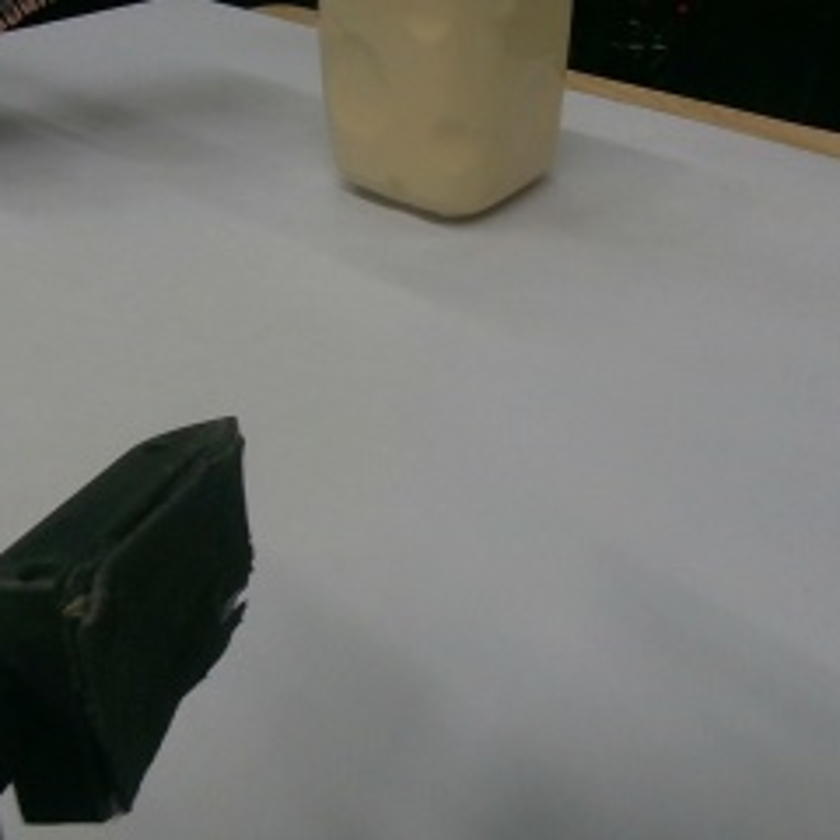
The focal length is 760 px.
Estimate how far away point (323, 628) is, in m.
0.170
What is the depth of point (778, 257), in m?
0.303
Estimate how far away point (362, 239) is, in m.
0.307
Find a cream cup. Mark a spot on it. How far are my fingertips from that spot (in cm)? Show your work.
Where the fingertips would meet: pixel (545, 463), depth ~ 11.2 cm
Cream cup: pixel (446, 96), depth ~ 27.9 cm
Ahead = object depth - fingertip depth = 27.9 - 11.2 = 16.7 cm
Right of the fingertips ~ -2.3 cm
Down from the fingertips ~ -12.5 cm
Straight-line distance = sqrt(ahead**2 + right**2 + down**2) = sqrt(16.7**2 + (-2.3)**2 + (-12.5)**2) = 21.0 cm
